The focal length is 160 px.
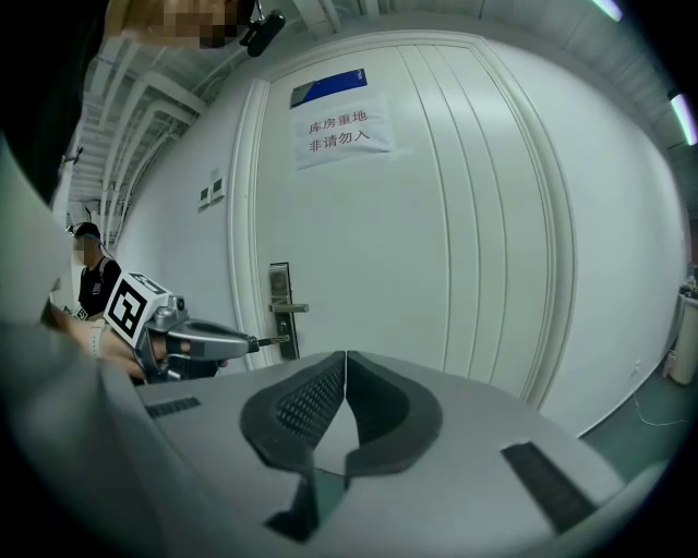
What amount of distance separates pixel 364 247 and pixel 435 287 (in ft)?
0.676

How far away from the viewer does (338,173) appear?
0.419m

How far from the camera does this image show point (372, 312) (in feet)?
1.416

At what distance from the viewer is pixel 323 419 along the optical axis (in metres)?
0.077

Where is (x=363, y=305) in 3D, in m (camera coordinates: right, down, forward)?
(0.038, 0.085, 0.436)

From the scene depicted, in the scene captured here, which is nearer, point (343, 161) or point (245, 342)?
point (245, 342)

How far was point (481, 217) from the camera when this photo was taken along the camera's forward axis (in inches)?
13.19

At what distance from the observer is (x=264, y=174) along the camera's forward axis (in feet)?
1.596

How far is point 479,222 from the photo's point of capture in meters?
0.338

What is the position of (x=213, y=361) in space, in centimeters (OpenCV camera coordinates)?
(-18.0, 11.6, 16.6)

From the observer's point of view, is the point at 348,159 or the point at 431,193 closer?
the point at 431,193

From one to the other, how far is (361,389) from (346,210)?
0.415 metres

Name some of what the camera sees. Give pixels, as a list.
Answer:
- key (273, 341)
- lock plate (283, 301)

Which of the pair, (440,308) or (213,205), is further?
(213,205)

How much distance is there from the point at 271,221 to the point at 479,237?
60.0 cm

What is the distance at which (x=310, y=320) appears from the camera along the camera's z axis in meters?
0.485

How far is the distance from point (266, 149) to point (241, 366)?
34.85 inches

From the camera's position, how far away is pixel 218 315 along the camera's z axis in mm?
600
